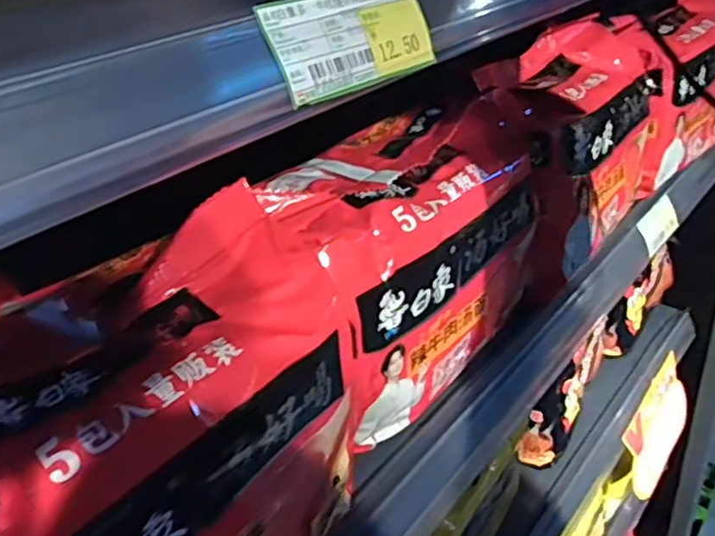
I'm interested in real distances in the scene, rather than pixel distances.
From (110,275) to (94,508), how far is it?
0.415 ft

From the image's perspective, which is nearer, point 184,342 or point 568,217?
point 184,342

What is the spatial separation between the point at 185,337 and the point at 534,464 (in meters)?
0.541

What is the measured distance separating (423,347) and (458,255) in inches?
2.39

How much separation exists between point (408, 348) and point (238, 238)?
128 mm

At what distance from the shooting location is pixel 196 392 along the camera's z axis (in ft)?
0.899

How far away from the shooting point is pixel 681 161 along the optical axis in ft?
2.174

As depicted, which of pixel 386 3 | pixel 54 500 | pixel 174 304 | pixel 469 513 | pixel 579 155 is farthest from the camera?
pixel 469 513

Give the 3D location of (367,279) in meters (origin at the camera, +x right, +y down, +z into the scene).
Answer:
(0.006, 0.006, 0.362)

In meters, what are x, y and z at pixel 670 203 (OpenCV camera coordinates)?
(0.322, -0.067, 0.674)

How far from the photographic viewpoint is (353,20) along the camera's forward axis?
0.270 metres

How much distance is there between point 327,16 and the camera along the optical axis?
0.262 m

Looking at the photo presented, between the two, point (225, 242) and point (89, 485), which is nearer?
point (89, 485)

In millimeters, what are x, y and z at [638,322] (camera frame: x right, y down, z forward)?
(367, 72, 863)

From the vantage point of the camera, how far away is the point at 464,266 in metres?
0.417

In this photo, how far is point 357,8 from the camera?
0.893 feet

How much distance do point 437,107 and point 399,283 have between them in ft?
0.523

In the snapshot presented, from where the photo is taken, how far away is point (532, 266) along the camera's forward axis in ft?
1.692

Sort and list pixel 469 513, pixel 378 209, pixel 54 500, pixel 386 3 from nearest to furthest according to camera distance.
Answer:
pixel 54 500 < pixel 386 3 < pixel 378 209 < pixel 469 513

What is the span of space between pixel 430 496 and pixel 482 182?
0.206m

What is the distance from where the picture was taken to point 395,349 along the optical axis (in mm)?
395

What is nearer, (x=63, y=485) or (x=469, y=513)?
(x=63, y=485)

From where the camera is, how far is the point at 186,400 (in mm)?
270
